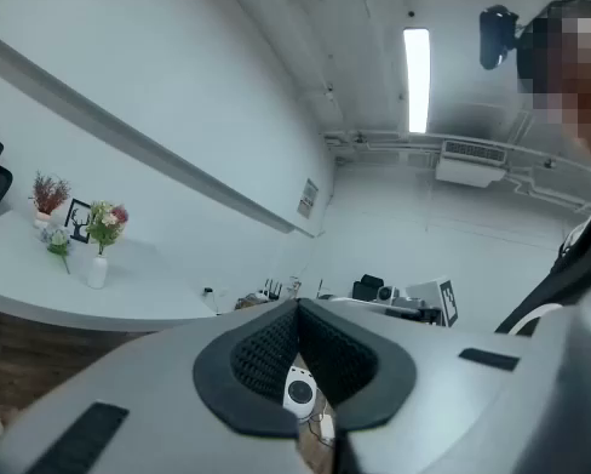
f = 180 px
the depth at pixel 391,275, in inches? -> It's 101.5 inches away.
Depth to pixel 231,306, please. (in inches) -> 83.8 inches, roughly.
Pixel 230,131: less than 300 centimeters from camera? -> yes
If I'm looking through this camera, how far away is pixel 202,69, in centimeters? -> Around 98.0 centimeters.
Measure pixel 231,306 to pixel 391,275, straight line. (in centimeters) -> Looks like 227.5 centimeters.
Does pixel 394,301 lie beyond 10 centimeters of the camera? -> yes
